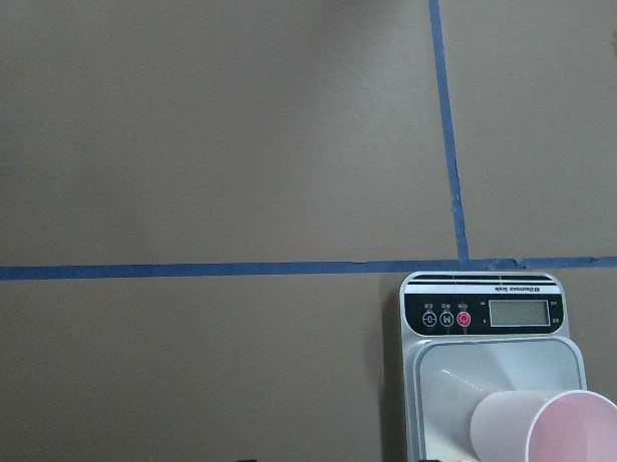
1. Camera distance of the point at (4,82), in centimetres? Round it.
37 cm, roughly.
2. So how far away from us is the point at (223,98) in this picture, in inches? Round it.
16 in or so.
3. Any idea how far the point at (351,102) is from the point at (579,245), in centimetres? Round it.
Roughly 25 cm.
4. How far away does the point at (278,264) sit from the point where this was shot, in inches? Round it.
Maybe 15 in.
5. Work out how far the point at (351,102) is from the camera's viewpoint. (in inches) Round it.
Estimated at 17 in.
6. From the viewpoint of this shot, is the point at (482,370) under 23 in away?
Yes
